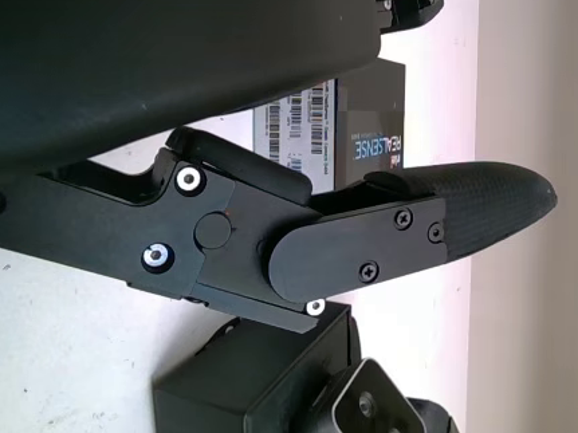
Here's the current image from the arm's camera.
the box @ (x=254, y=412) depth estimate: 5 inches
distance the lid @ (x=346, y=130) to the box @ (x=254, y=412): 3 inches
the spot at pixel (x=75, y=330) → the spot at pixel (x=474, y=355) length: 13 inches
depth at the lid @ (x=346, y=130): 5 inches
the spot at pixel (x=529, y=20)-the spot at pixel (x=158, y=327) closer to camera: the spot at pixel (x=158, y=327)
